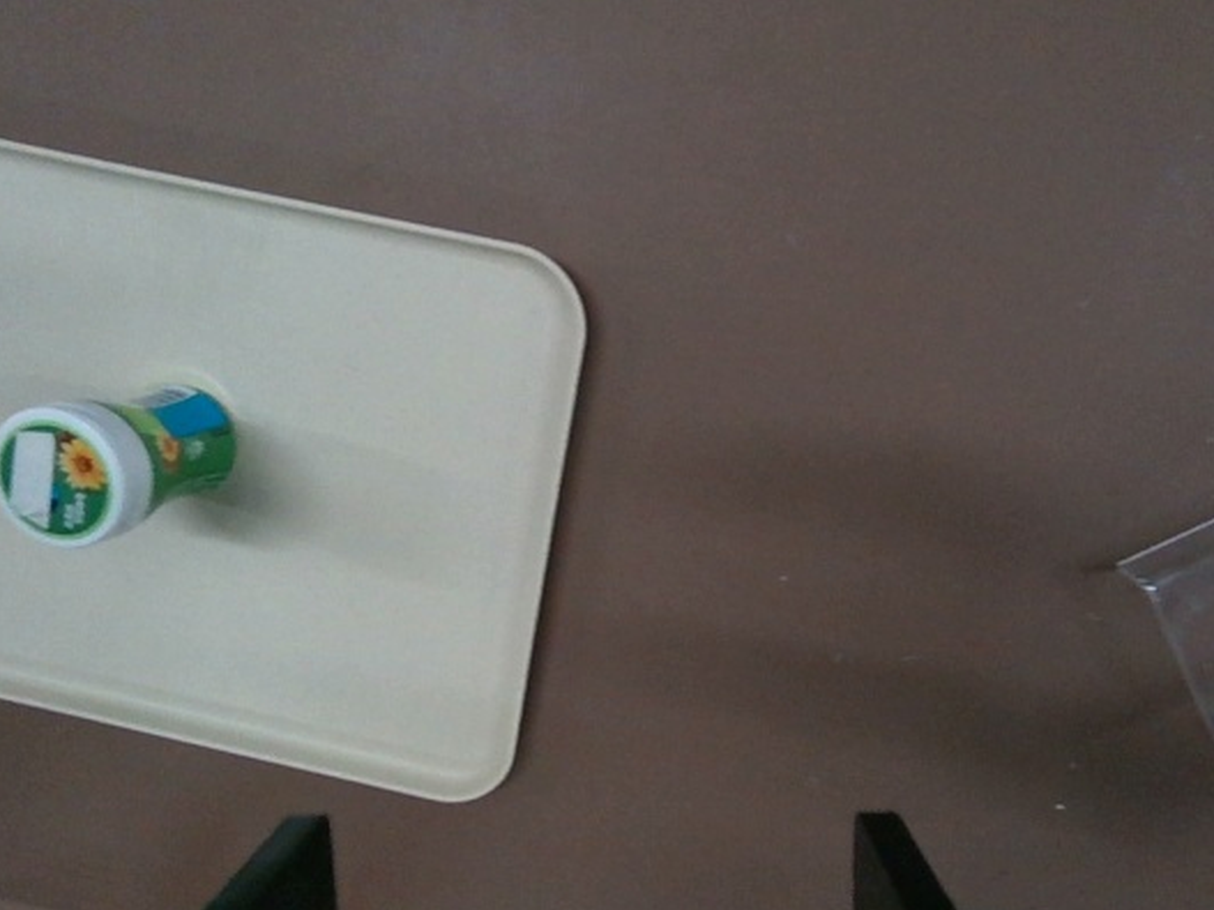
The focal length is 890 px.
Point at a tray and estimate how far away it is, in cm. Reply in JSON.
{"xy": [390, 653], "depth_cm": 42.6}
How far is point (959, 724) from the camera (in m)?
0.412
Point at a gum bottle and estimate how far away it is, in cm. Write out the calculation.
Pixel: (104, 468)
Opposite edges: (107, 403), (124, 531)
Apparent size = √((124 − 107)² + (531 − 403)²) = 129 px
Physical size ≈ 4.9 cm
Depth = focal length × physical size ÷ apparent size = 890 × 4.9 ÷ 129 = 33.8 cm
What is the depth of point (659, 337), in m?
0.377
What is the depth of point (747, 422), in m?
0.383
